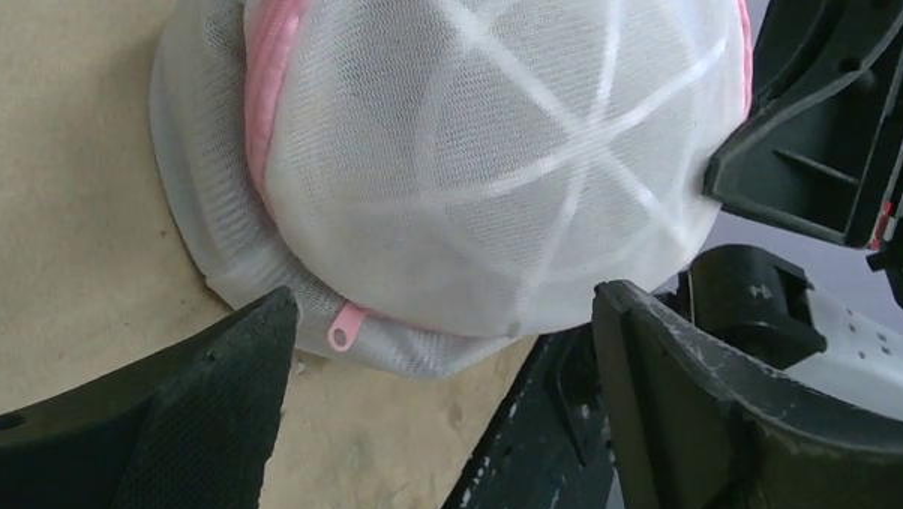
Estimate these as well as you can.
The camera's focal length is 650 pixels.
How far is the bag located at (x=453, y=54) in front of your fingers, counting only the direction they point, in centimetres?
Approximately 3.6 cm.

